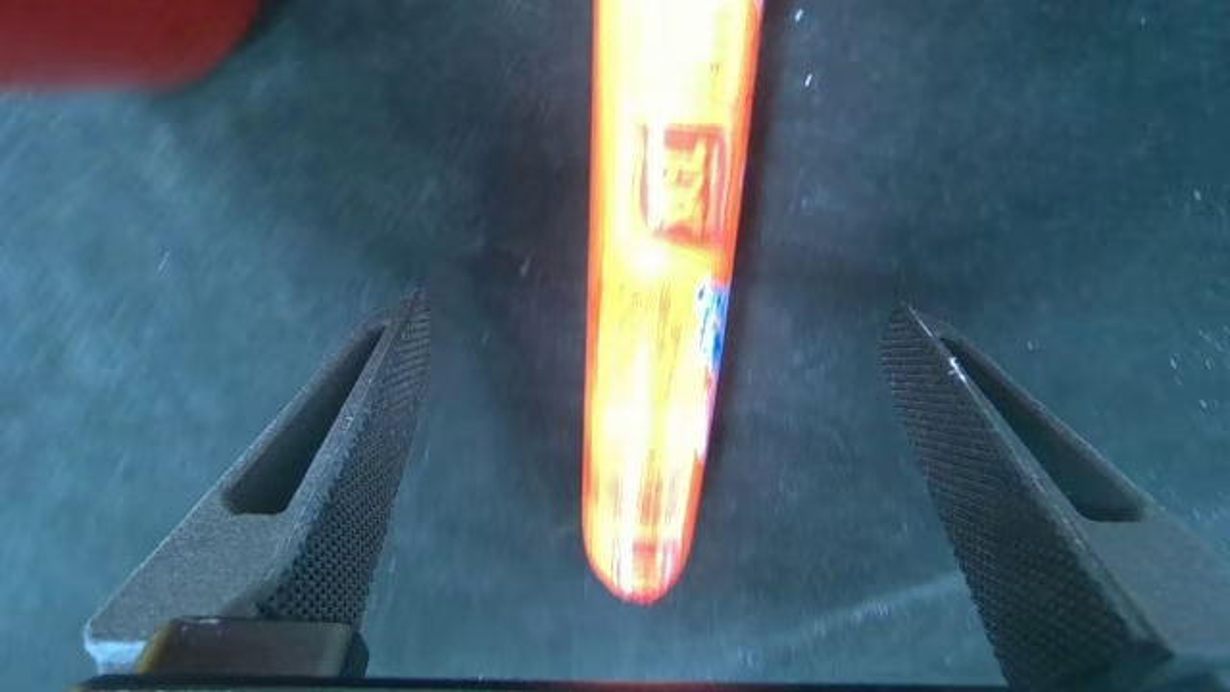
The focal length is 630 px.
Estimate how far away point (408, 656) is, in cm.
19.5
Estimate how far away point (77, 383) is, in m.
0.149
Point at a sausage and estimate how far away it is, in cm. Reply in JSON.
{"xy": [664, 289], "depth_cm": 11.5}
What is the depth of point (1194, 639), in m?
0.063
